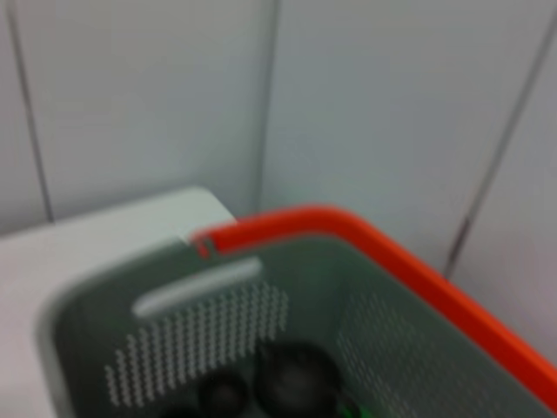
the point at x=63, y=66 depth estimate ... 0.585 meters
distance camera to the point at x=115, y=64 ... 0.614 meters
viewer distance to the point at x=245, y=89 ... 0.729 meters
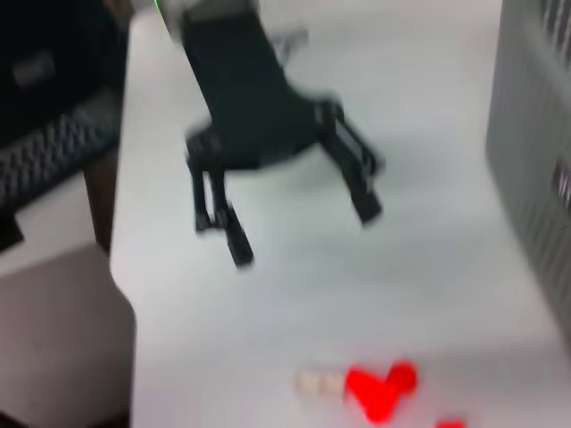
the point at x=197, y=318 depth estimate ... 0.391 meters
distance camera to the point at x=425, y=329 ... 0.357 meters
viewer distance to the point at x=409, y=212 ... 0.420 meters
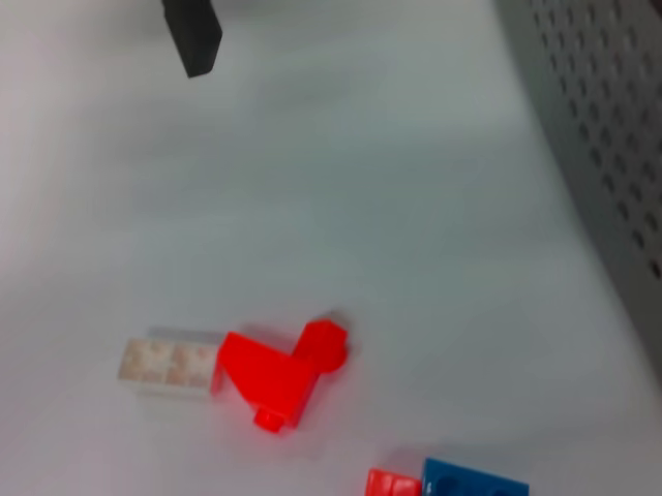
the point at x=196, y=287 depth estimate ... 0.228 meters
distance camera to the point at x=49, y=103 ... 0.272 meters
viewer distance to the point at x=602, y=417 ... 0.198 meters
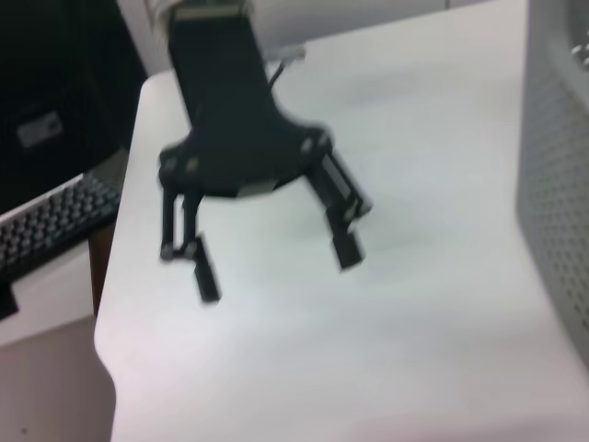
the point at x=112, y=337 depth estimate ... 0.384 meters
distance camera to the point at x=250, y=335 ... 0.363 meters
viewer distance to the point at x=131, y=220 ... 0.474 meters
